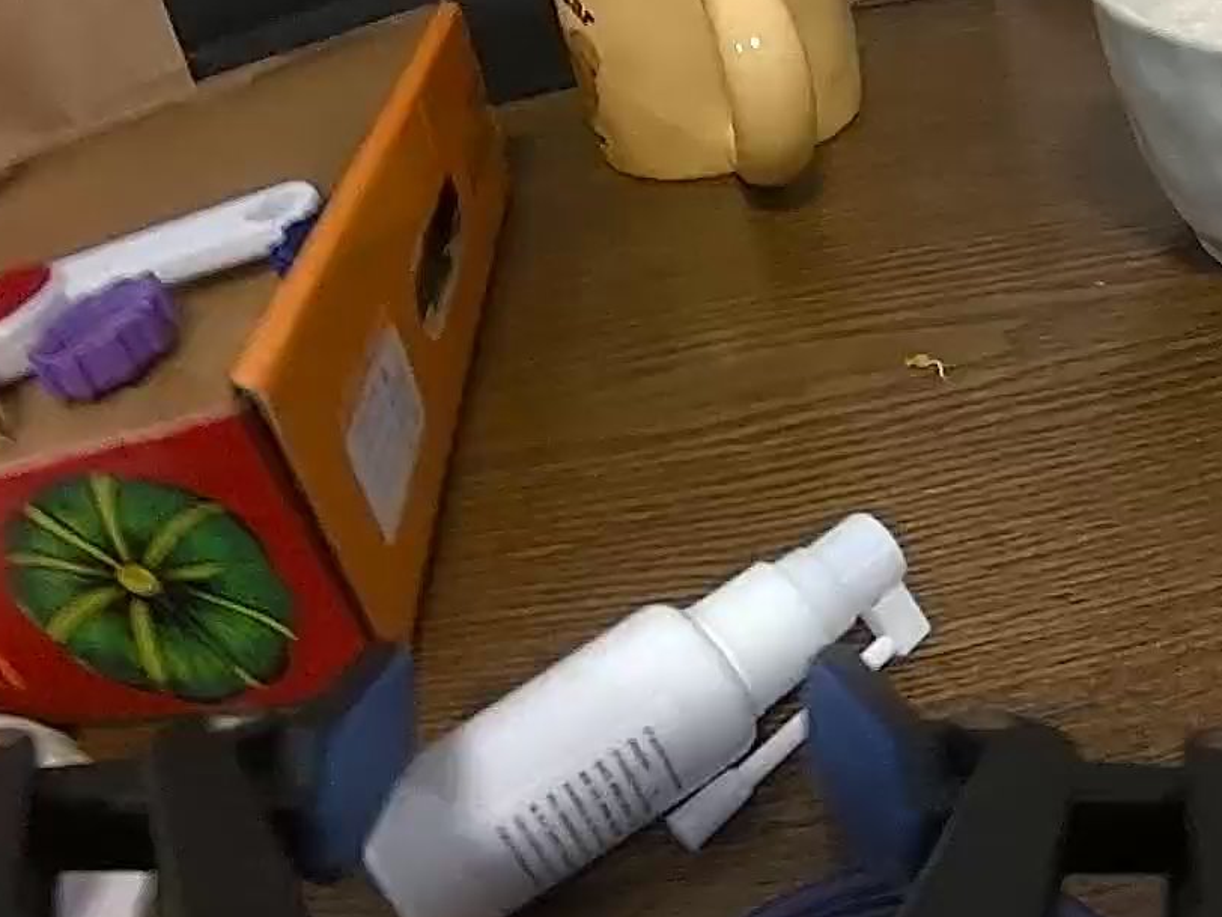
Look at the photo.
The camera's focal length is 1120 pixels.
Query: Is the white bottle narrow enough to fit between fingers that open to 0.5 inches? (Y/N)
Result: N
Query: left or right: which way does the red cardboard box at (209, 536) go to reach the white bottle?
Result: right
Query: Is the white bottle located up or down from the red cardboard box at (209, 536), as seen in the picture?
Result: down
